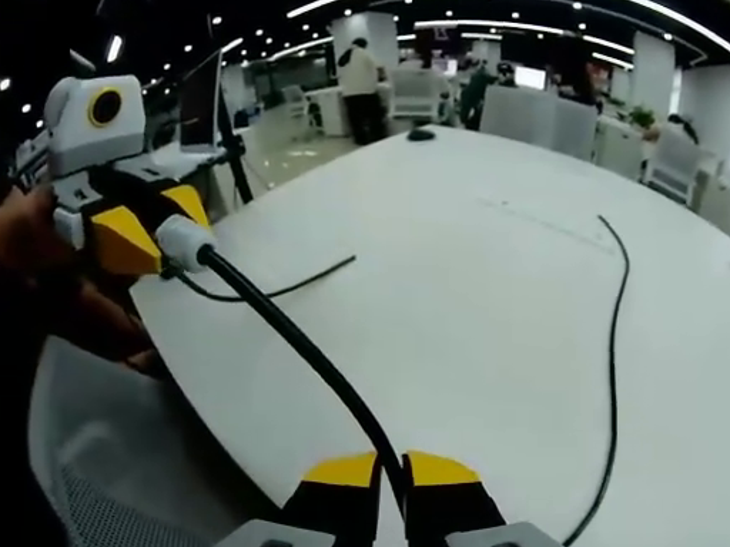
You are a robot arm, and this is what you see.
Of the pair the gland seen at x=180, y=241 and the spot at x=422, y=79, the one farther out is the spot at x=422, y=79.
The camera sees the spot at x=516, y=399 at a depth of 24.5 centimeters.
Comparing the spot at x=464, y=363 with the spot at x=206, y=261, the nearer to the camera is the spot at x=206, y=261.
In this image, the depth of the spot at x=535, y=305 is roughly 33.5 centimeters.
The Euclidean distance from the spot at x=561, y=389 to the spot at x=535, y=305 measures 12.2 centimeters.
From the lens, the spot at x=561, y=389 is about 24.3 centimeters away.
The distance from the camera to the spot at x=355, y=440 is 23.7 centimeters.
